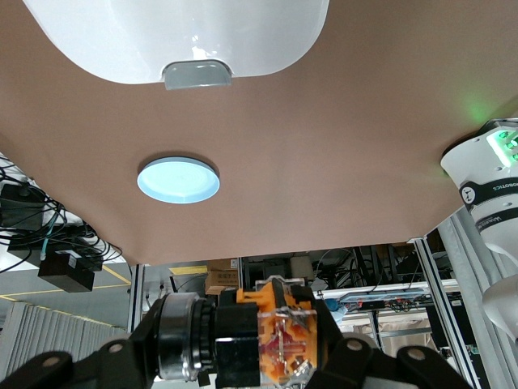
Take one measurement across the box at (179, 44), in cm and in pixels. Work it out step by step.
True span ≈ 22.1 cm
Edges: (54, 44), (312, 44)
Span in the image = 312 - 54 = 258 px
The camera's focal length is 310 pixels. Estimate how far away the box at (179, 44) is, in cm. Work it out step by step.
Distance from the camera = focal length * true span / span in the image = 310 * 22.1 / 258 = 26.6 cm
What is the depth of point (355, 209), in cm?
96.0
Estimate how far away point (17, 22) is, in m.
0.393
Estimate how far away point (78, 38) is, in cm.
25.6
